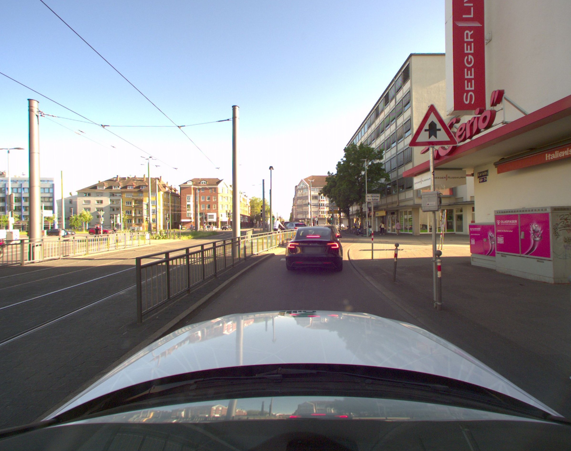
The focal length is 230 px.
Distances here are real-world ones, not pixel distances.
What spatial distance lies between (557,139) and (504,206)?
6.82 ft

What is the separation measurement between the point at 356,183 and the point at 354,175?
4.85ft

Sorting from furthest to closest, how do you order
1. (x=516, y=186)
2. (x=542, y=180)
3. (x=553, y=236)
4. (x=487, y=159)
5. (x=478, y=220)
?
(x=478, y=220), (x=487, y=159), (x=516, y=186), (x=542, y=180), (x=553, y=236)

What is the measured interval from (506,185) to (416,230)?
1979 centimetres

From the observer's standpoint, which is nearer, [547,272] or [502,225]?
[547,272]

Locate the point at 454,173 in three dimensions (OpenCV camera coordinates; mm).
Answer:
(5930, -1802, 7840)

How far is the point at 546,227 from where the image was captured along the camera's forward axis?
505 cm

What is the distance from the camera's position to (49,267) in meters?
8.66

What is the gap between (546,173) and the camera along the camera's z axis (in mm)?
5448

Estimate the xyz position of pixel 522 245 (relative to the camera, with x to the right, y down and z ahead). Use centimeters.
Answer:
(599, 48, 560)

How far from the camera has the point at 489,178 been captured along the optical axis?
7069 mm

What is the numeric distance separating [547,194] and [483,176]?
2009mm

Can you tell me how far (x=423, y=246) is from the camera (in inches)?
543

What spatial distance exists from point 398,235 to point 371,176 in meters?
7.39

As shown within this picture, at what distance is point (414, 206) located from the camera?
2342cm

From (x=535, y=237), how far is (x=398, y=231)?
73.1 ft

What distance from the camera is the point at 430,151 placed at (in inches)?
157

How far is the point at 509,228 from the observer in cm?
593

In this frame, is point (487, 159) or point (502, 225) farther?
point (487, 159)

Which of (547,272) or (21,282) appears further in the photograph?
(21,282)

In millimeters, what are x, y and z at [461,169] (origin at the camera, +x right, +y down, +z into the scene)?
(6157, -1920, 7825)

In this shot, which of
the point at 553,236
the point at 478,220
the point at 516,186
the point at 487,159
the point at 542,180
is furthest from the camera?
the point at 478,220

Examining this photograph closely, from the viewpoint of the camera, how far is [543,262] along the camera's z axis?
16.7 ft
